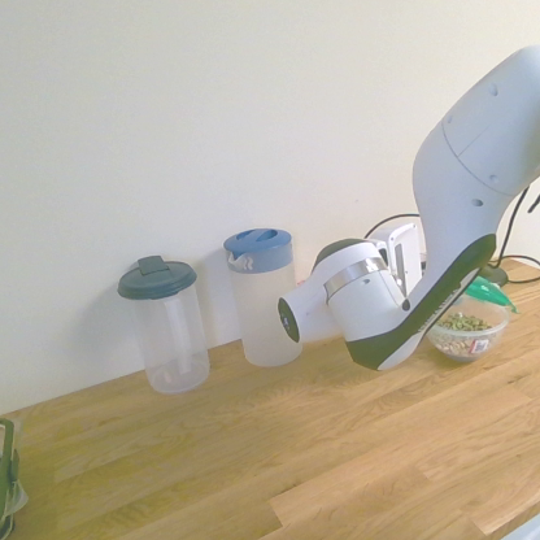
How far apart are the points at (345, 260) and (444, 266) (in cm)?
16.0
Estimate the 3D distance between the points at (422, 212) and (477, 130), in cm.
10.7
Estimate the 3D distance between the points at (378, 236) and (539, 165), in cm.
37.1
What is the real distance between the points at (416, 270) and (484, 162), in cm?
39.6
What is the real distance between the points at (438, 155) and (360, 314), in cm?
23.4
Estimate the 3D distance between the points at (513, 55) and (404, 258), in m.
0.422
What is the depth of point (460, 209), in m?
0.504
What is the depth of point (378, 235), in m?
0.812
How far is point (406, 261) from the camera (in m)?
0.833
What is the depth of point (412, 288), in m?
0.848
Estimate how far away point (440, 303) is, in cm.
57.4
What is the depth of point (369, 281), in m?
0.657
